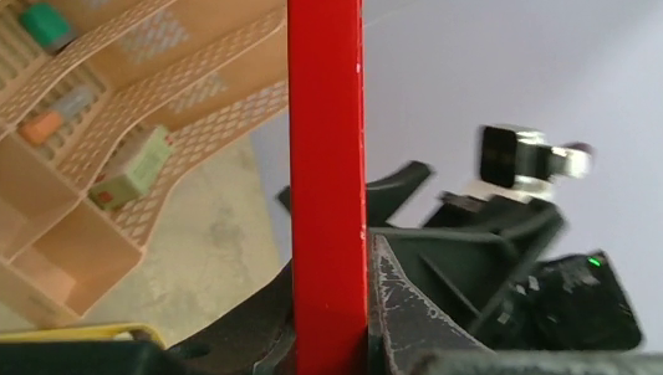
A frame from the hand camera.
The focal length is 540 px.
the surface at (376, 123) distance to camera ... 37in
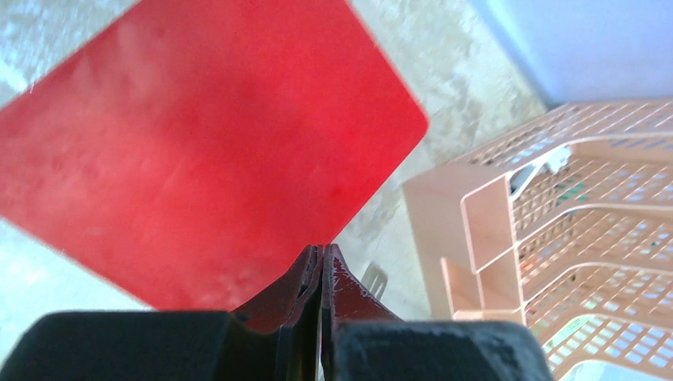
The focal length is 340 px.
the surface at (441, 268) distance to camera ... 15in
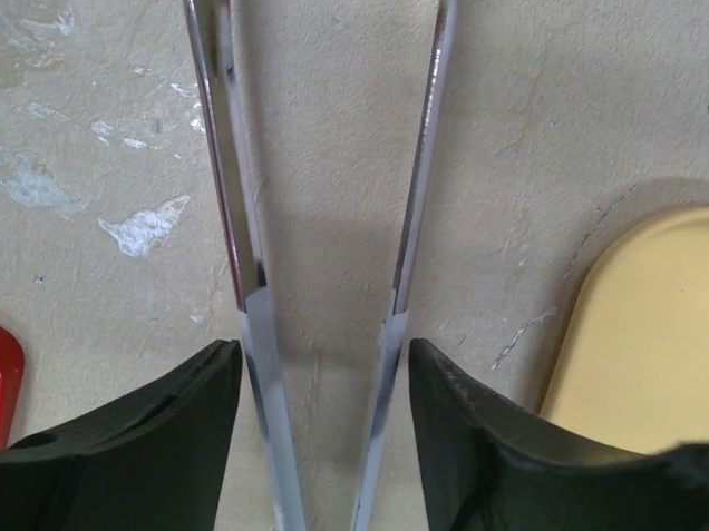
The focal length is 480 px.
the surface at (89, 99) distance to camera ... 6in
